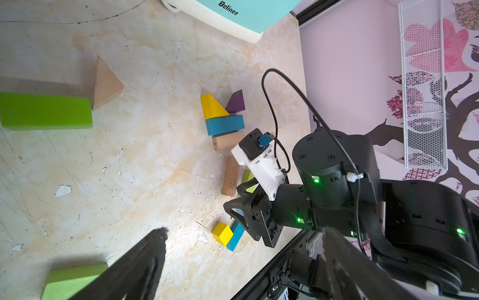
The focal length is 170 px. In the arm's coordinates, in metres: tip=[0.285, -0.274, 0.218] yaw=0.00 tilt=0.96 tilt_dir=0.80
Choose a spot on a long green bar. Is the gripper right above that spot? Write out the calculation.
Long green bar: at (45, 110)
Spot straight below the gripper: (141, 199)
Offset right in the picture ≈ -0.099 m
Offset up in the picture ≈ 0.091 m
Picture right, in the arm's axes = (cos(yaw), sin(yaw)) = (cos(0.00), sin(0.00)) = (1.000, 0.000)
Picture up, in the arm's axes = (-sin(yaw), cos(yaw)) = (0.000, 1.000)
Move = offset right × picture right + offset up × picture up = -0.099 × (1.000, 0.000) + 0.091 × (0.000, 1.000) = (-0.099, 0.091) m
New position = tip + move = (0.285, -0.274) + (-0.099, 0.091) = (0.186, -0.183) m
Distance to move = √((-0.099)² + 0.091²) = 0.134 m
Lined up (within 0.02 m)? 0.134 ≥ 0.02, so no
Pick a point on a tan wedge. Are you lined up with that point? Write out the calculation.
Tan wedge: at (105, 83)
Spot straight below the gripper: (141, 199)
Offset right in the picture ≈ -0.057 m
Offset up in the picture ≈ 0.133 m
Picture right, in the arm's axes = (cos(yaw), sin(yaw)) = (cos(0.00), sin(0.00)) = (1.000, 0.000)
Picture up, in the arm's axes = (-sin(yaw), cos(yaw)) = (0.000, 1.000)
Move = offset right × picture right + offset up × picture up = -0.057 × (1.000, 0.000) + 0.133 × (0.000, 1.000) = (-0.057, 0.133) m
New position = tip + move = (0.285, -0.274) + (-0.057, 0.133) = (0.228, -0.141) m
Distance to move = √((-0.057)² + 0.133²) = 0.145 m
Lined up (within 0.02 m)? 0.145 ≥ 0.02, so no
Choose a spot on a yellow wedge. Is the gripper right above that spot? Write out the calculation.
Yellow wedge: at (211, 106)
Spot straight below the gripper: (141, 199)
Offset right in the picture ≈ 0.092 m
Offset up in the picture ≈ 0.145 m
Picture right, in the arm's axes = (cos(yaw), sin(yaw)) = (cos(0.00), sin(0.00)) = (1.000, 0.000)
Picture up, in the arm's axes = (-sin(yaw), cos(yaw)) = (0.000, 1.000)
Move = offset right × picture right + offset up × picture up = 0.092 × (1.000, 0.000) + 0.145 × (0.000, 1.000) = (0.092, 0.145) m
New position = tip + move = (0.285, -0.274) + (0.092, 0.145) = (0.377, -0.129) m
Distance to move = √(0.092² + 0.145²) = 0.172 m
Lined up (within 0.02 m)? 0.172 ≥ 0.02, so no
